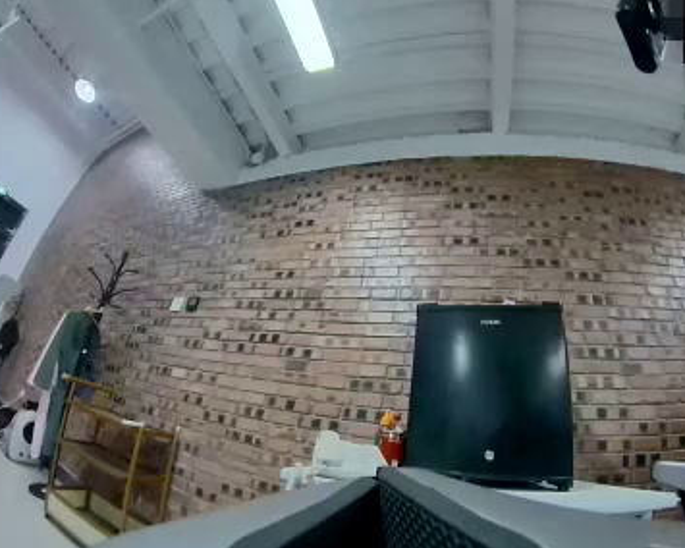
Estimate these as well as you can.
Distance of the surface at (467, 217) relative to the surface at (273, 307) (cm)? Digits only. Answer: 110.5
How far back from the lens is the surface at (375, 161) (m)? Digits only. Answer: 1.888
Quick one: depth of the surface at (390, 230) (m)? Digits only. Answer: 1.527
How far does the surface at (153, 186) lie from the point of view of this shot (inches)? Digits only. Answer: 115.5
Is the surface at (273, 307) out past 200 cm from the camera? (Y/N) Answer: N
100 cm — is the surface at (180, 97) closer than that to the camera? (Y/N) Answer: N
